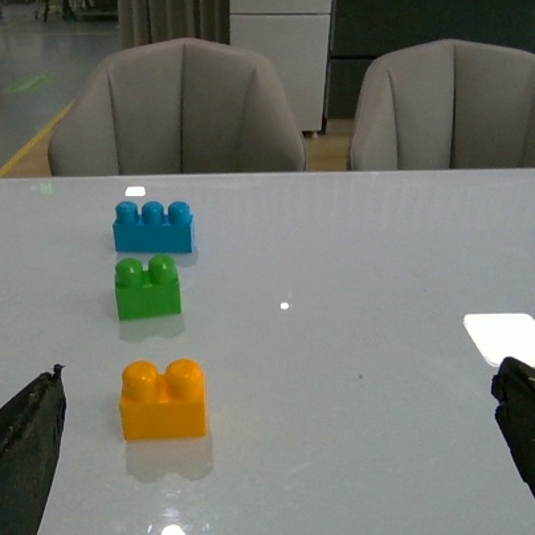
### Give me the depth of the yellow block. Roughly is fine. Tell me briefly.
15 inches, roughly.

### Should you shift left or right to be lined up with the yellow block? Tell me briefly.
Left, that's it.

### In the camera on the hand, the yellow block is how much up or down from the gripper center line? Roughly is fine. Answer in a sentence.
It's 8 inches down.

